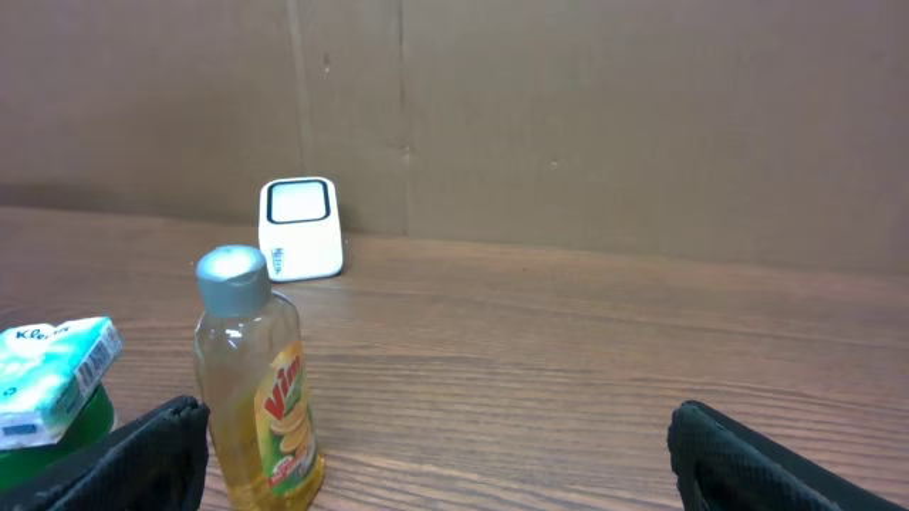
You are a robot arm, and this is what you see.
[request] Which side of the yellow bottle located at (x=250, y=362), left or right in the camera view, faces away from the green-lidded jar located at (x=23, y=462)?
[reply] right
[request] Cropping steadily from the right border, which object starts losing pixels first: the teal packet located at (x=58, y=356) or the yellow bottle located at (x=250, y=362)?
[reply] the yellow bottle
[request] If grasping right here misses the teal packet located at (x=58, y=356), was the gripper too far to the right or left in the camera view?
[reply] right
